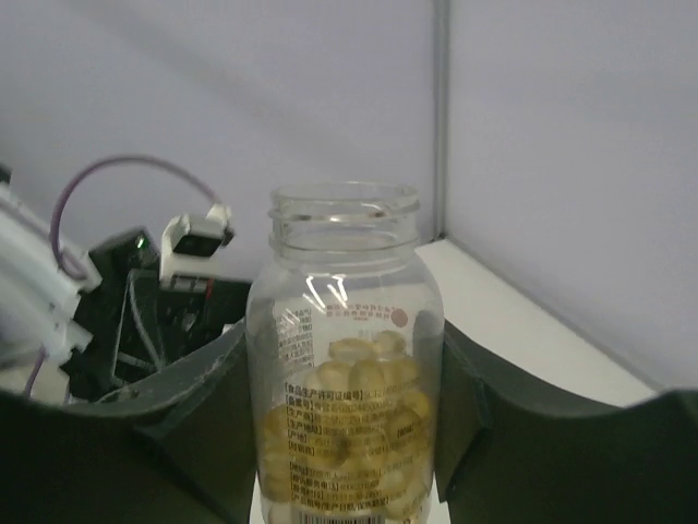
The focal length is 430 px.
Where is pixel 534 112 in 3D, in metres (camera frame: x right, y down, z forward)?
(0.317, -0.261, 0.724)

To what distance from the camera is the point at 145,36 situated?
2.322 ft

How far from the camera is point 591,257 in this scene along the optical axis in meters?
0.686

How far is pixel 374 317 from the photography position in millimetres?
87

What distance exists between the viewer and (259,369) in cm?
9.8

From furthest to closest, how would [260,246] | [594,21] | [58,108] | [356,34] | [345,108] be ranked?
1. [260,246]
2. [345,108]
3. [356,34]
4. [58,108]
5. [594,21]

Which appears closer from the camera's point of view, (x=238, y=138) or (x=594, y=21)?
(x=594, y=21)

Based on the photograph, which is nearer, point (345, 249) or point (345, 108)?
point (345, 249)

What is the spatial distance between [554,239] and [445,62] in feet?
1.523

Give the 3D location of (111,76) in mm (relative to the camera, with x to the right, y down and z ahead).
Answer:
(-408, -321, 717)

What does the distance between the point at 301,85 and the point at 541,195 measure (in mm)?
511

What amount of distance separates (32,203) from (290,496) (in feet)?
2.927

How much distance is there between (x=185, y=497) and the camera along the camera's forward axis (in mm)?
72

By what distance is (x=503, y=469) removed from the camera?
66mm

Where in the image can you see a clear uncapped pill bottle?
(345, 371)

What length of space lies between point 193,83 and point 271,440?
32.30 inches

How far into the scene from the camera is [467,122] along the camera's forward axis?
0.910 meters

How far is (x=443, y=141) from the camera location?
1.013 m
